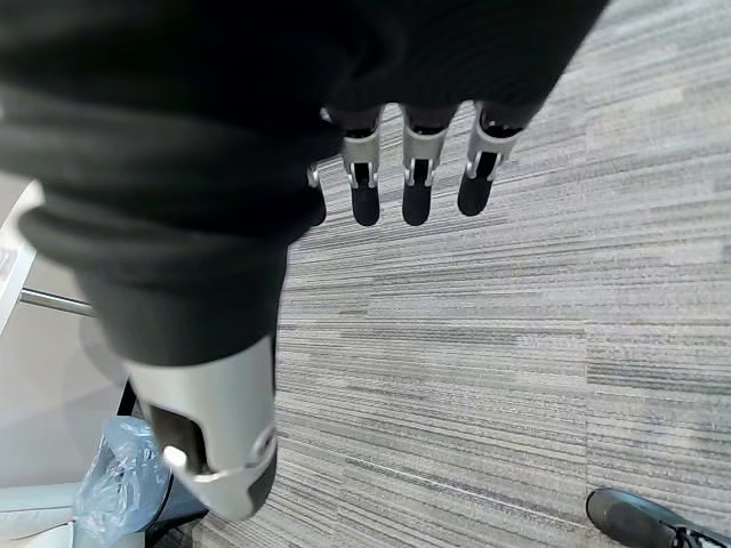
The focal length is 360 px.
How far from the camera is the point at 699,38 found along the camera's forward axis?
583 mm

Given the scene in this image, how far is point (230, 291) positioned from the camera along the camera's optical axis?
5.9cm

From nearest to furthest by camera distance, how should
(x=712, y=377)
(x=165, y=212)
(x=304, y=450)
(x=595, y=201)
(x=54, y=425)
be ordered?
(x=165, y=212), (x=712, y=377), (x=595, y=201), (x=304, y=450), (x=54, y=425)

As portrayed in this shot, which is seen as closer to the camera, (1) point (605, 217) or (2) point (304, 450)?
(1) point (605, 217)

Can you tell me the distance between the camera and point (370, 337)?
80.6cm

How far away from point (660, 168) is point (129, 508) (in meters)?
1.09

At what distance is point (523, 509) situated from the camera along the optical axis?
554mm

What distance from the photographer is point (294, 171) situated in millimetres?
59

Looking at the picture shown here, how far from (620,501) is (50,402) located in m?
1.55

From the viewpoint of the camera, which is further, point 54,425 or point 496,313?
point 54,425

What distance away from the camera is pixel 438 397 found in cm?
67.8

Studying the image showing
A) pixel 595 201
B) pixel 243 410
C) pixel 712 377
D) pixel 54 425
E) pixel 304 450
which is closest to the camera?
pixel 243 410

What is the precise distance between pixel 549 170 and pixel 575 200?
0.08 m

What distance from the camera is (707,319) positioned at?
0.49 m

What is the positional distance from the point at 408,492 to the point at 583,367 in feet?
1.22

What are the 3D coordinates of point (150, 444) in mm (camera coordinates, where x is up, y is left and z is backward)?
(-309, 405, -721)

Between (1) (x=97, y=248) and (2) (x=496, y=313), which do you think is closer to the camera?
(1) (x=97, y=248)

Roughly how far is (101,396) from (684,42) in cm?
184.5

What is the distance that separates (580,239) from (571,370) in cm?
22.0

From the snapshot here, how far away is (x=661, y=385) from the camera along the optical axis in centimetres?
50.2

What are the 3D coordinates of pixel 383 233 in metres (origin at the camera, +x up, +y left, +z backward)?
(0.141, -0.078, -0.872)

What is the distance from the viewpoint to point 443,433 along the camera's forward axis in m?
0.65

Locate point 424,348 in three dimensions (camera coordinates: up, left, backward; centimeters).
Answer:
(-11.6, -14.7, -72.2)
